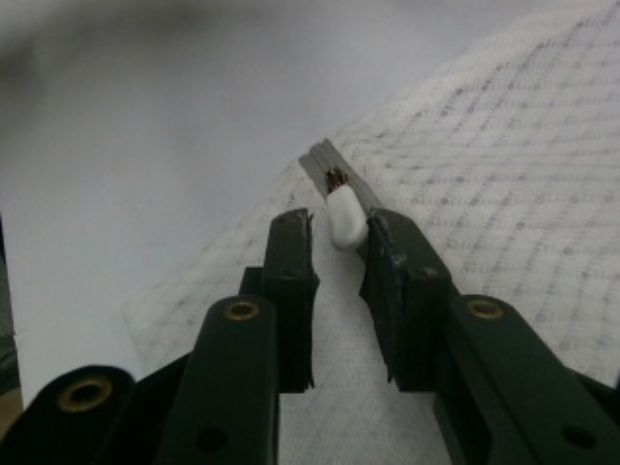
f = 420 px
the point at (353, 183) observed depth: 11.5 centimeters
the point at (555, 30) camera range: 13.4 centimeters
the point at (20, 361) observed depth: 15.1 centimeters
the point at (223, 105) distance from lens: 16.8 centimeters
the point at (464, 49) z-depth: 14.2 centimeters
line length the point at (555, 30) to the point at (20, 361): 21.5 centimeters
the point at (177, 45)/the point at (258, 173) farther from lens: the point at (177, 45)
